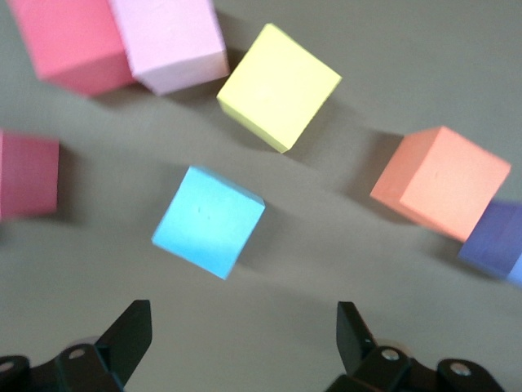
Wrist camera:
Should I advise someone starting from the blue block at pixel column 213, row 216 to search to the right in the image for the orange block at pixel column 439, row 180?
yes
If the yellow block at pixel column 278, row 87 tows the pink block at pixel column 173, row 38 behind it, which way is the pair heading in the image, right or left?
right
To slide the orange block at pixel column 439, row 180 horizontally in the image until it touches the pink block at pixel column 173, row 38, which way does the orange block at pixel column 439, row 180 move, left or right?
left
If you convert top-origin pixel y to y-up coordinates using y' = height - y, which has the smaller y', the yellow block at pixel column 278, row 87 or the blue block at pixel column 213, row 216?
the blue block
